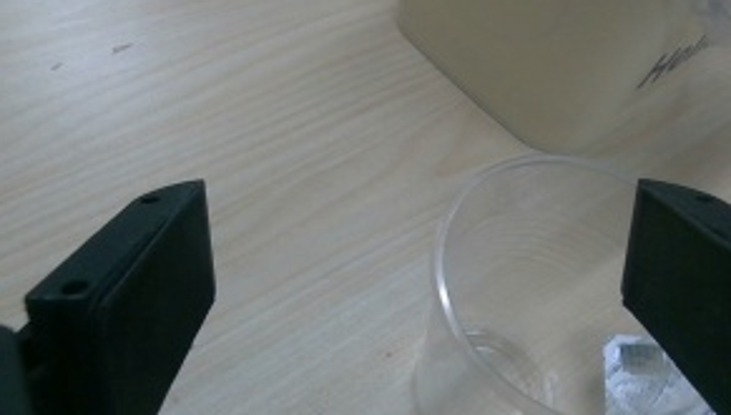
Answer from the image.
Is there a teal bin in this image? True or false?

False.

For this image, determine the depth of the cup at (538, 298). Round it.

9 in.

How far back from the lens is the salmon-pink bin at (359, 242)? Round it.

No salmon-pink bin visible.

